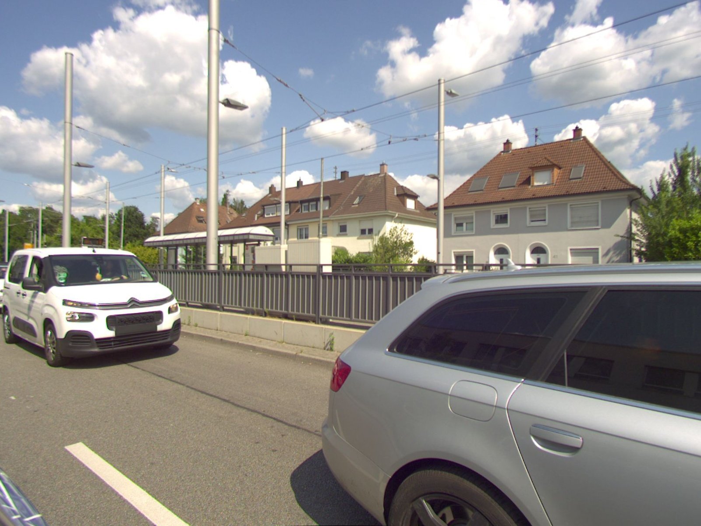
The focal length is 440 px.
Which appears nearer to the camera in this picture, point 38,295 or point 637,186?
point 38,295

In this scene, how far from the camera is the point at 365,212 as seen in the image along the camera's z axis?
129 feet

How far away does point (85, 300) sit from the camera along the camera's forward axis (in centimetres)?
614

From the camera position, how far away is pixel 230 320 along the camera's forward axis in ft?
27.6

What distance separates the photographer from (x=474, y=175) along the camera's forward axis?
35811 mm

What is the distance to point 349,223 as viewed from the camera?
4099 centimetres

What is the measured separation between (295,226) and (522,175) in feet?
75.1

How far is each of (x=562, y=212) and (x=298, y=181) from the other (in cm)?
3148

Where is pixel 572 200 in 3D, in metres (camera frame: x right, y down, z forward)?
(14.36, -3.90, 28.51)

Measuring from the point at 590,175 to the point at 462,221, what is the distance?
902 cm

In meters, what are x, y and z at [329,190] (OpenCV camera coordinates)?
(-2.31, -7.71, 47.45)

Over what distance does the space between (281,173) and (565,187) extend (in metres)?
18.8

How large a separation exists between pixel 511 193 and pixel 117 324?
3002cm

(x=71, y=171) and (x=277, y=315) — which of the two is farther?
(x=71, y=171)

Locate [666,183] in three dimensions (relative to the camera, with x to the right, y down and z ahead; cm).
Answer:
(1595, -391, 2233)

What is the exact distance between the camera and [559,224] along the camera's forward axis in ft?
95.3

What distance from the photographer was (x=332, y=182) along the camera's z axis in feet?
160

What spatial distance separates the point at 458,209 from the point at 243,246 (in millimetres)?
16737

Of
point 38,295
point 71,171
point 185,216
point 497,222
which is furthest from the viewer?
point 185,216

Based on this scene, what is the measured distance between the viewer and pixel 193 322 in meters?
9.34

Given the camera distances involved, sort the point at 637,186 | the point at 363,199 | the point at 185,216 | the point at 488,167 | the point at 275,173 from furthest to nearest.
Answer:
the point at 185,216 > the point at 363,199 > the point at 488,167 > the point at 637,186 > the point at 275,173

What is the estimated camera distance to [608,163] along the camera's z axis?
2902cm

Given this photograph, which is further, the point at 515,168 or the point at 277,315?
the point at 515,168
